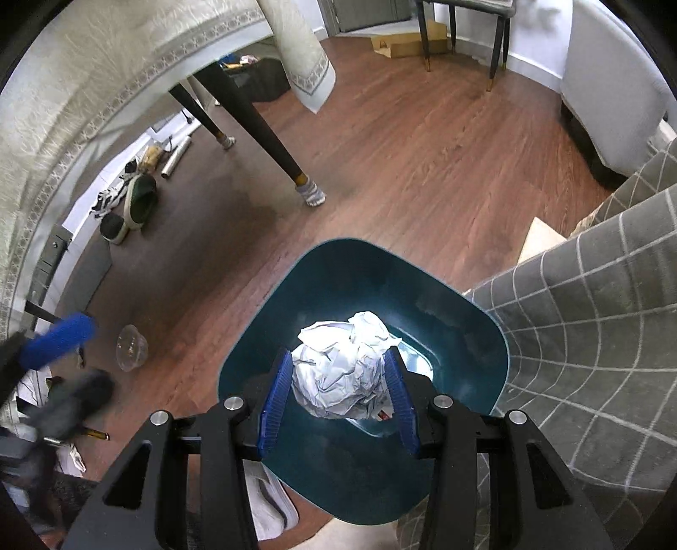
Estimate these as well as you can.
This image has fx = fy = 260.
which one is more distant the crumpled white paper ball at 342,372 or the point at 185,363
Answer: The point at 185,363
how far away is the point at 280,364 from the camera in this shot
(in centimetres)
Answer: 11cm
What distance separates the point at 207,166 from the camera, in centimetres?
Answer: 83cm
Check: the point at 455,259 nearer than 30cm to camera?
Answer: No
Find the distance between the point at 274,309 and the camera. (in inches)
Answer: 10in
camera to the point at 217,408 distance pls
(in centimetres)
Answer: 7cm
